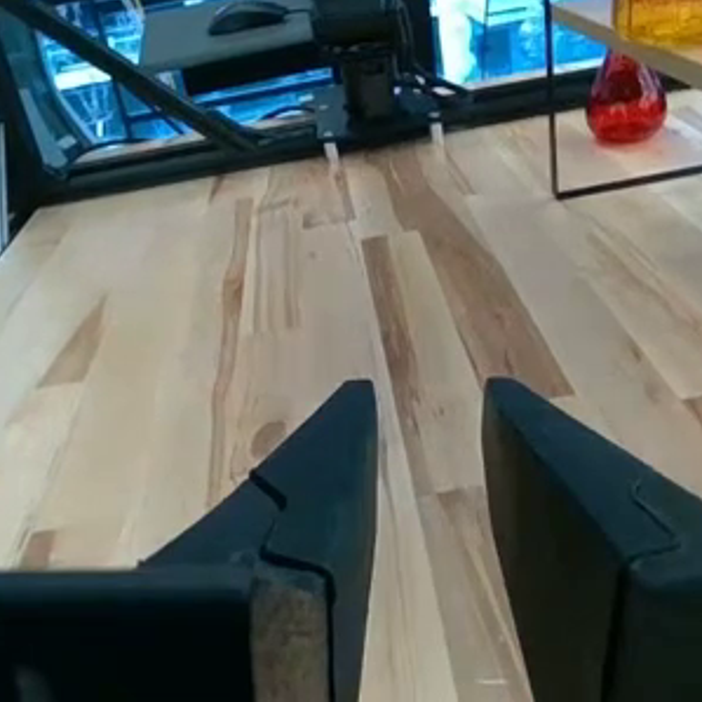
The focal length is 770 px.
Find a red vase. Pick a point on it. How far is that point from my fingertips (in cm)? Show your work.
Where the fingertips would meet: pixel (431, 412), depth ~ 10.9 cm
Red vase: pixel (628, 99), depth ~ 66.0 cm
Ahead = object depth - fingertip depth = 66.0 - 10.9 = 55.1 cm
Right of the fingertips ~ 22.3 cm
Down from the fingertips ~ -17.6 cm
Distance = sqrt(ahead**2 + right**2 + down**2) = sqrt(55.1**2 + 22.3**2 + (-17.6)**2) = 62.0 cm
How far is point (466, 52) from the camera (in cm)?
117.0
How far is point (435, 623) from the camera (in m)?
0.28
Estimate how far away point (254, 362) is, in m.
0.45
